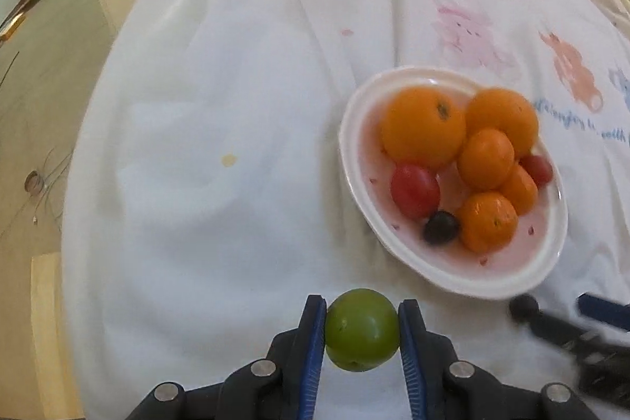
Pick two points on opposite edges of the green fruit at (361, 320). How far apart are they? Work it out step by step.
Physical size ~ 3.3 cm
Endpoints: (361, 287), (361, 372)
Apparent size = 372 - 287 = 85 px
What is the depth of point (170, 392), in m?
0.063
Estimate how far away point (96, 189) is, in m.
0.178
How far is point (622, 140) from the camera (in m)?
0.314
